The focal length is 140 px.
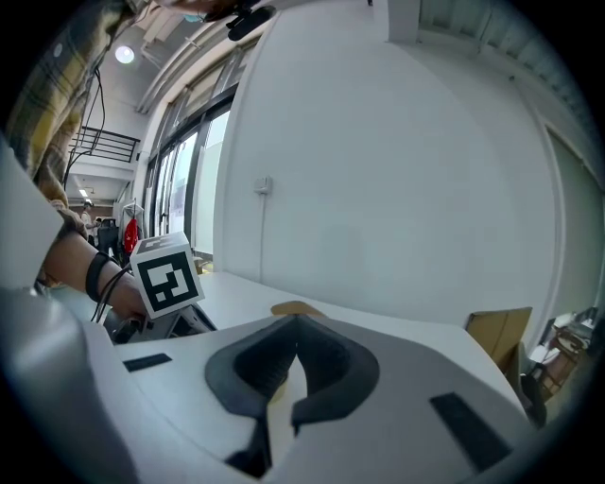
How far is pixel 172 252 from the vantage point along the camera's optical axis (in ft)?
0.38

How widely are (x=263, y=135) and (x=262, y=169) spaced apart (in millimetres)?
219

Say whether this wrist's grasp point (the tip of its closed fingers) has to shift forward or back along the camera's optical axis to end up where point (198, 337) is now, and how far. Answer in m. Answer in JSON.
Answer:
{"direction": "back", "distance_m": 0.046}

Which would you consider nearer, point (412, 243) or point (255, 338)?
point (255, 338)

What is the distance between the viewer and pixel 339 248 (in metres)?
0.58

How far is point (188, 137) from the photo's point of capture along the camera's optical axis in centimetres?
146.4

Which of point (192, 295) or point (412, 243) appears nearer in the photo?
point (192, 295)

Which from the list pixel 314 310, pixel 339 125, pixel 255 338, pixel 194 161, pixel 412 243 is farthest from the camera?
pixel 194 161

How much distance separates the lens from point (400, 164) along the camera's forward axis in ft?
1.51

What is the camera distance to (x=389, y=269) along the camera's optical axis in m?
0.50

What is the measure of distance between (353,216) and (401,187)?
0.756ft

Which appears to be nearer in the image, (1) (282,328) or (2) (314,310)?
(1) (282,328)

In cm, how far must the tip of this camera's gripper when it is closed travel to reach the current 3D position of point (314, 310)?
30.9

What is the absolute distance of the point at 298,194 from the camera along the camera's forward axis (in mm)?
631

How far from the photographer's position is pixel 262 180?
0.67 m

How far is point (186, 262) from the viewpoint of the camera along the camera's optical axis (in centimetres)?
12.6

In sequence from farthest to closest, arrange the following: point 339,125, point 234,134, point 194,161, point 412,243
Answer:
point 194,161 > point 234,134 > point 339,125 > point 412,243

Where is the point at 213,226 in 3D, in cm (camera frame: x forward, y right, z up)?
(82.2, -54.4, 10.8)

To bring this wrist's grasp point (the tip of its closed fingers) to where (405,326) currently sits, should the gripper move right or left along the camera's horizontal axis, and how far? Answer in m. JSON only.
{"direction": "right", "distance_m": 0.329}

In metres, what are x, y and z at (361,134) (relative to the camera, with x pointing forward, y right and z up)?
(0.504, 0.273, 0.475)

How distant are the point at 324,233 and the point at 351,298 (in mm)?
297

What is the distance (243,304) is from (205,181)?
5.011 ft

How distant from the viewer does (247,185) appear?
734mm

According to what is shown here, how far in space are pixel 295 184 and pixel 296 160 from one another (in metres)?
0.12

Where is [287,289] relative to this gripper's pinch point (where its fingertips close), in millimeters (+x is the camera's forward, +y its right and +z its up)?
(570, -48, -174)

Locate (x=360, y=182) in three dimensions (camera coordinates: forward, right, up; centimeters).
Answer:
(52.8, 25.0, 24.7)

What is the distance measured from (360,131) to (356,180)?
0.773 feet
